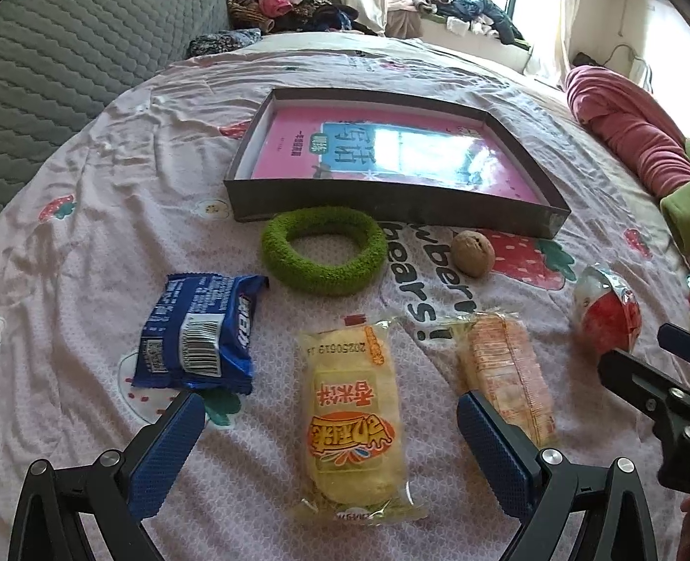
Determine whether the spot at pixel (263, 94) or the yellow plastic-wrapped snack cake near (350, 423) is closer to the camera.
Answer: the yellow plastic-wrapped snack cake near (350, 423)
The yellow plastic-wrapped snack cake near (350, 423) to the spot at pixel (263, 94), how far? A rough figure will do.
Answer: about 18 inches
From the camera, how far is the spot at pixel (515, 233)? A rough figure will do.
Answer: about 9 inches
How far into the scene is the spot at pixel (154, 431), counting from the camera? A rough figure will do.
Answer: about 3 inches
Tell me the distance from the camera to the spot at pixel (286, 544). A rough figure will do.
Answer: about 4 inches
